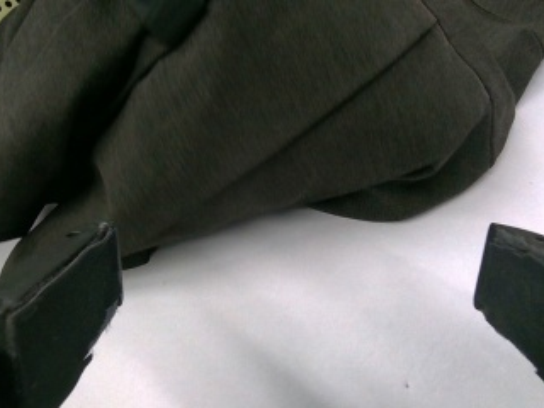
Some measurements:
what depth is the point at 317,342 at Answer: Approx. 16.5 cm.
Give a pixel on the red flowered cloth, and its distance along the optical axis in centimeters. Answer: I can't find the red flowered cloth in this picture.
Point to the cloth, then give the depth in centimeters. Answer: 257,109, 15.6 cm
